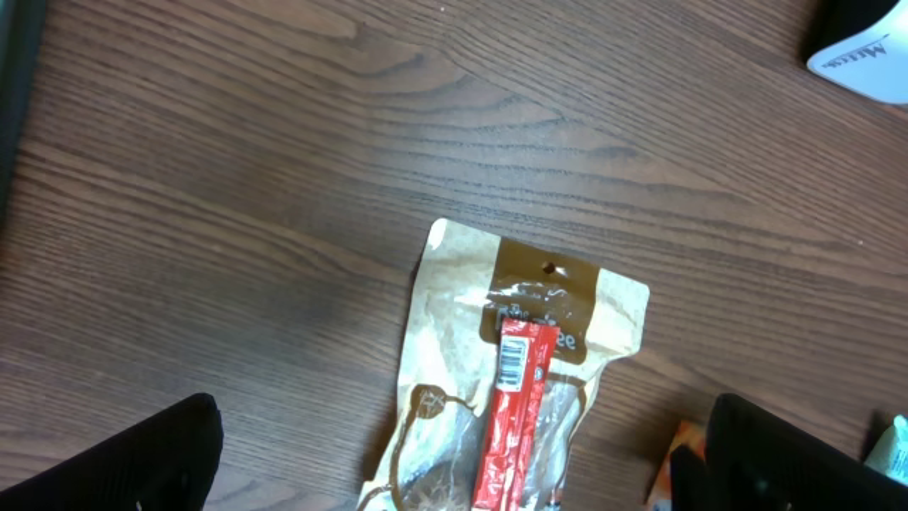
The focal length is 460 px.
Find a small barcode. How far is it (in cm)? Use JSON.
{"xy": [512, 356], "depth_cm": 26.4}
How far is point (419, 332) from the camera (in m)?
0.277
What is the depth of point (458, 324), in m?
0.273
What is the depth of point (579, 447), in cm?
32.6
